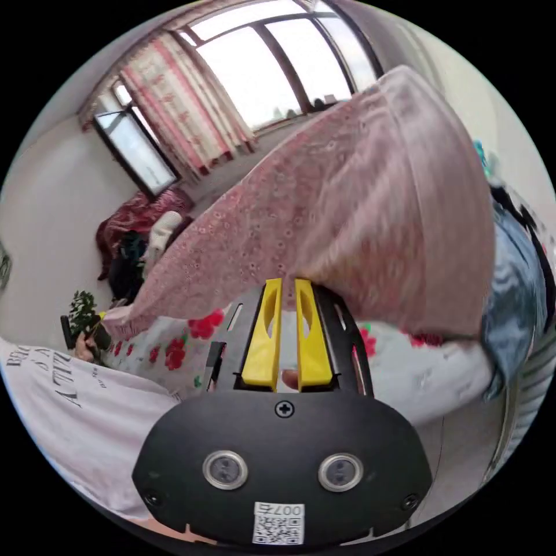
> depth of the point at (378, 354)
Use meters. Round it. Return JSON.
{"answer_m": 0.27}
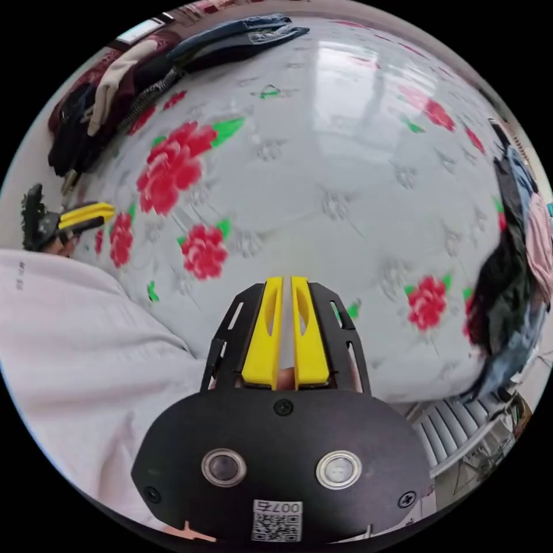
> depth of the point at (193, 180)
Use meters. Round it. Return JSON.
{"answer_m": 0.20}
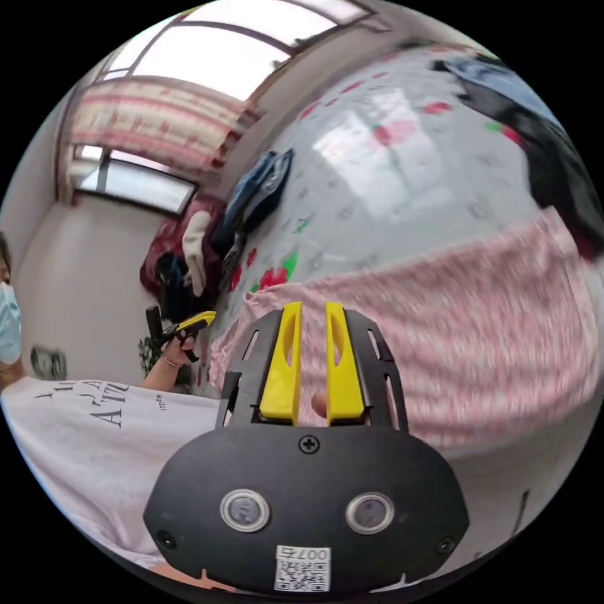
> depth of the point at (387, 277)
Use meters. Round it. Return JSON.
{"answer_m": 0.21}
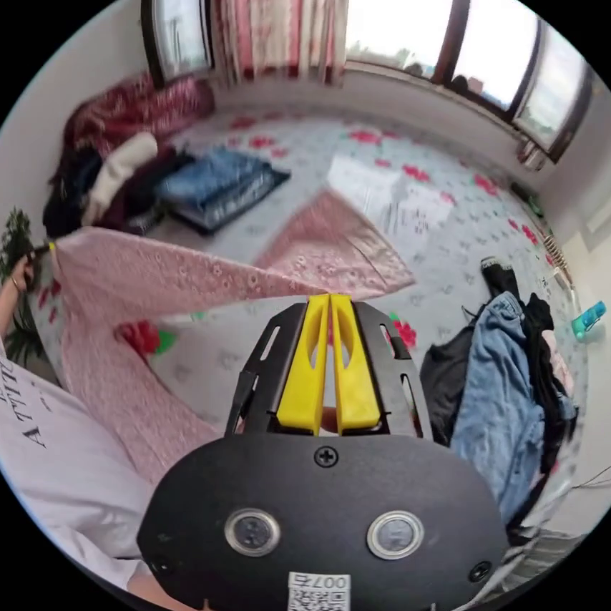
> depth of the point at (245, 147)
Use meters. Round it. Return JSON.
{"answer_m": 0.76}
